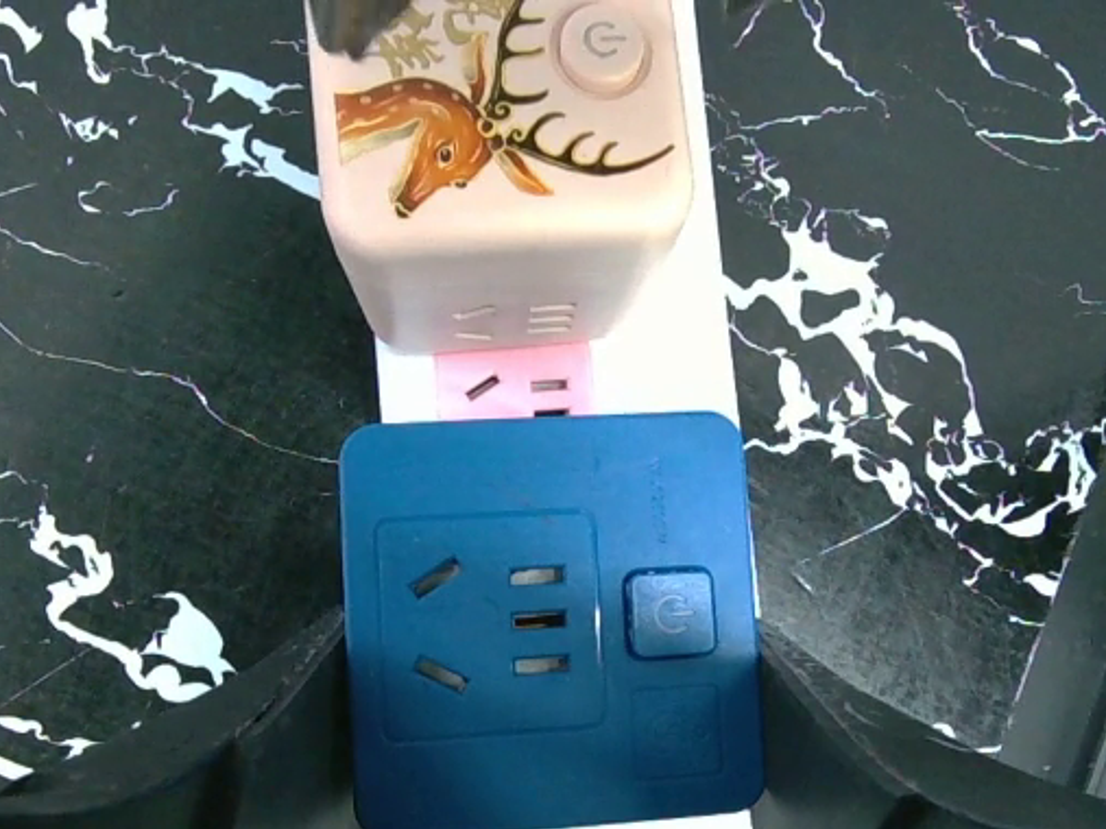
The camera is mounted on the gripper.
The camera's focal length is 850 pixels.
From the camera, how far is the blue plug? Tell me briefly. Roughly 4.7 inches.
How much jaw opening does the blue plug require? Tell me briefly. Looks like 2.3 inches.
